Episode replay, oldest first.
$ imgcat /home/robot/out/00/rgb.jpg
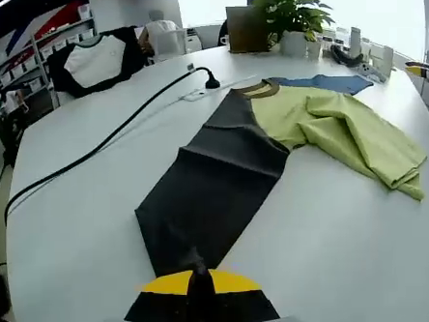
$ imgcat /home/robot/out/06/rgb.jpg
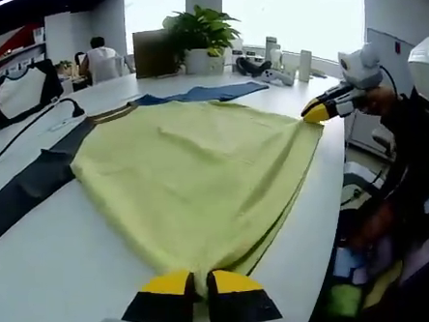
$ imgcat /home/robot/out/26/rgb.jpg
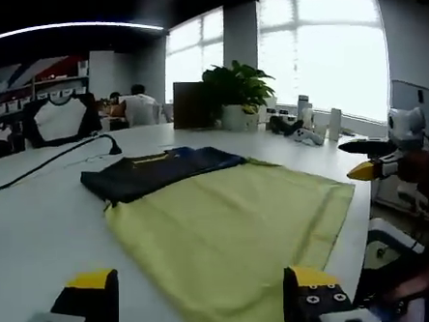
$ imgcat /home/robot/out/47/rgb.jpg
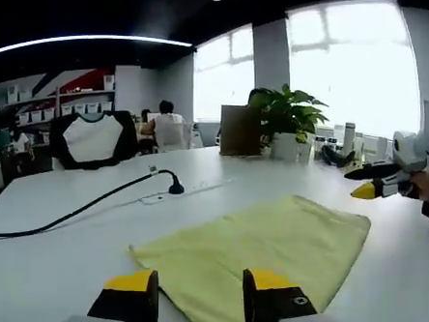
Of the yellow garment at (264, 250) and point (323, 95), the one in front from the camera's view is the yellow garment at (264, 250).
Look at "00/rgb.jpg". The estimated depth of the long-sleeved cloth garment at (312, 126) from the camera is 271 millimeters.
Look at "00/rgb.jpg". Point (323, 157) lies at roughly 248 millimeters from the camera.
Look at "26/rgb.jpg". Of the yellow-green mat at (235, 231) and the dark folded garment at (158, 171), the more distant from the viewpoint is the dark folded garment.
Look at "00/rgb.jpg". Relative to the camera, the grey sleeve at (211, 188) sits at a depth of 222 millimeters.
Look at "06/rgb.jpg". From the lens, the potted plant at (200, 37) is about 819 millimeters away.
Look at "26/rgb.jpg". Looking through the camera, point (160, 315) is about 106 millimeters away.
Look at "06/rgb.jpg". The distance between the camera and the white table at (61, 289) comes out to 98 millimeters.
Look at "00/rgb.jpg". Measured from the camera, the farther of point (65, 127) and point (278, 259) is point (65, 127).
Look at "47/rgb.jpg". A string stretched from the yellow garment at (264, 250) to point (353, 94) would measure 2474 millimeters.
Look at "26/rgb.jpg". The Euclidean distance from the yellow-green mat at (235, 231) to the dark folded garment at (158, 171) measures 219 millimeters.
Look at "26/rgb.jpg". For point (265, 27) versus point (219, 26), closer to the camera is point (265, 27).
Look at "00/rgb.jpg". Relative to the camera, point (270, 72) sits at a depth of 578 millimeters.
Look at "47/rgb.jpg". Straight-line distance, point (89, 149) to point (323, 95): 2540 millimeters.
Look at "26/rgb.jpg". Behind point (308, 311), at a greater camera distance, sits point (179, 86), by 961 millimeters.
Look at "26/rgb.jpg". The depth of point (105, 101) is 2788 millimeters.
